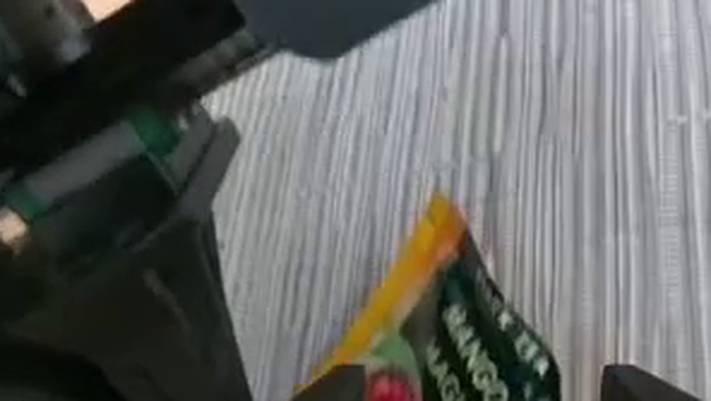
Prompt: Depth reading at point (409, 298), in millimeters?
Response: 150

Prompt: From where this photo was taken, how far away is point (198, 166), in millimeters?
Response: 134

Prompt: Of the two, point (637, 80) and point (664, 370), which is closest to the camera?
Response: point (664, 370)

